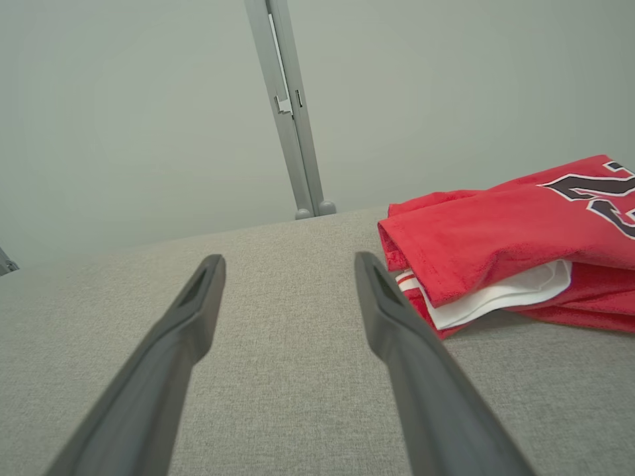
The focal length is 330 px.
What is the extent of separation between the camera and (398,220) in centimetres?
30.8

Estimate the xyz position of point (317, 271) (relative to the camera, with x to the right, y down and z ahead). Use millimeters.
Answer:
(0, 35, 348)

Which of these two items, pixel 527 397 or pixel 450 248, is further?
pixel 450 248

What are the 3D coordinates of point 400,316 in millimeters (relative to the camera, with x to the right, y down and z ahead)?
(20, 19, 83)

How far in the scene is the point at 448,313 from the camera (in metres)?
0.25

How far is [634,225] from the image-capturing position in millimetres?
244

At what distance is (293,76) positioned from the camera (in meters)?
0.63

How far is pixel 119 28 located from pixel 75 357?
620mm

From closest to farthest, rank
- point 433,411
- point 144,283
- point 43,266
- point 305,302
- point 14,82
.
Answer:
point 433,411, point 305,302, point 144,283, point 43,266, point 14,82

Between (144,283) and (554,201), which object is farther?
(144,283)

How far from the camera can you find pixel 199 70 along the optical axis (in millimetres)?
624

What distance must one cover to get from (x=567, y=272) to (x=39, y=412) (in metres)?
0.43

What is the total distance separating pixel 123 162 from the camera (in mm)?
723

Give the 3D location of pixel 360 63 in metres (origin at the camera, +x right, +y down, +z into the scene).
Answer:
(0.081, -0.330, 0.624)

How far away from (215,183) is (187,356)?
0.72m

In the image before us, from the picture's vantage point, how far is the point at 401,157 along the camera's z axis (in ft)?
2.35

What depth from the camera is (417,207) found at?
1.110 feet

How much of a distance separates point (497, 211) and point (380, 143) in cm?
45.8

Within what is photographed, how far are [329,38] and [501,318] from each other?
56.1 centimetres

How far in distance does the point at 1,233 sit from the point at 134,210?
18.50 inches

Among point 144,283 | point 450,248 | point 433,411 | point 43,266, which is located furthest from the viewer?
point 43,266

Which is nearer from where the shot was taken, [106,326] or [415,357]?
[415,357]

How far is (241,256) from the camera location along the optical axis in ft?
1.33
